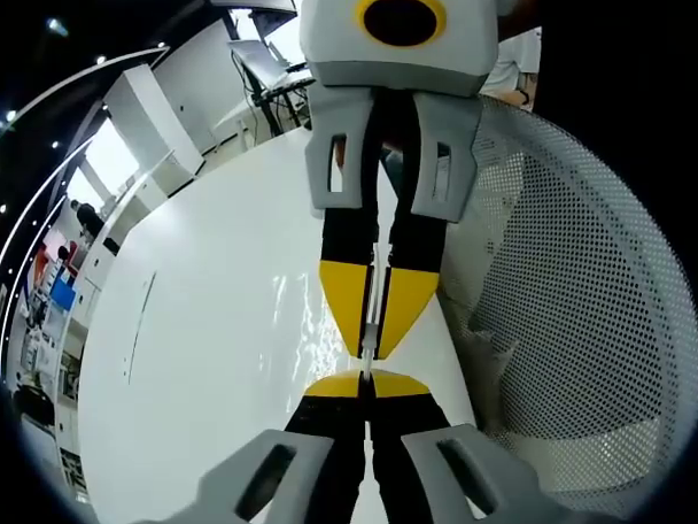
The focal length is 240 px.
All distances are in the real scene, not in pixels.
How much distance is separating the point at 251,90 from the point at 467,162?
0.956 metres

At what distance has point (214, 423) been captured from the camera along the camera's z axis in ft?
0.726

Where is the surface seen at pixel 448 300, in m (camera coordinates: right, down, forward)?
(0.113, 0.045, 0.260)

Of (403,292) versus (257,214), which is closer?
(403,292)

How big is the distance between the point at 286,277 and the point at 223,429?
0.733 feet

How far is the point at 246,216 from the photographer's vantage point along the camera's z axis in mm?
457

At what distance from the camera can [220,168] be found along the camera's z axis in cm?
74.1

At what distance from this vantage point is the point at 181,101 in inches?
119.18

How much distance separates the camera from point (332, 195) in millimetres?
128

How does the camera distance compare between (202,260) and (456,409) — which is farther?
(202,260)

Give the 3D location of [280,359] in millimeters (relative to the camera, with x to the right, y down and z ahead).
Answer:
(-78, 110, 254)

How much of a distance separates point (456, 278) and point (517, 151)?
153 millimetres

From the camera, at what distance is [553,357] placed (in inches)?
5.14

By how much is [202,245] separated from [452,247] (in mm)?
478

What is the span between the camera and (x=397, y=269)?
130 mm

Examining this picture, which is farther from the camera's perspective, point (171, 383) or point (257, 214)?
point (257, 214)

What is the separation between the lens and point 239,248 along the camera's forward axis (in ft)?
1.310

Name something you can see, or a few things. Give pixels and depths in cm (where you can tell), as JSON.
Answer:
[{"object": "white table", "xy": [217, 325], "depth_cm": 31.2}, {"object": "clear plastic zip bag", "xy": [374, 297]}]
